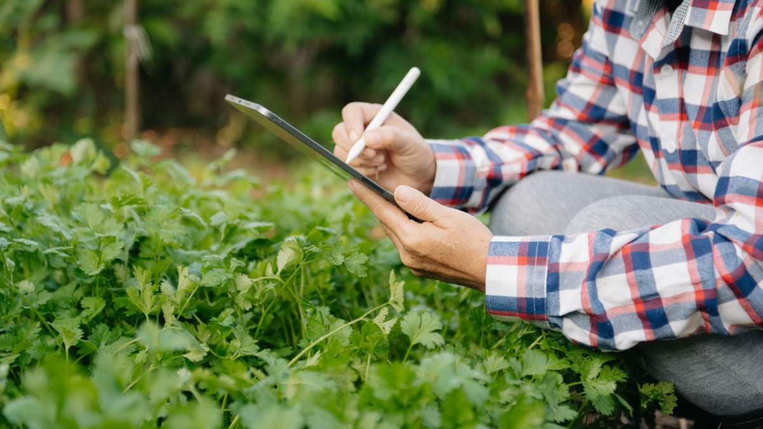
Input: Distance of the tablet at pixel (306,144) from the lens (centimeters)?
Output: Close to 105.3 cm.
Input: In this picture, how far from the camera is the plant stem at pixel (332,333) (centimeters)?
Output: It's 103.2 cm away.
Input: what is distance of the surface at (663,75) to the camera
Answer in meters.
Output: It's roughly 1.189 m from the lens.
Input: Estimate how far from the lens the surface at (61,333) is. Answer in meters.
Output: Roughly 1.018 m from the viewpoint.
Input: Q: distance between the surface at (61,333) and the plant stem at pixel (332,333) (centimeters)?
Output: About 26.1 cm.
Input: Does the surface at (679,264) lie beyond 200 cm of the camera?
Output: No.
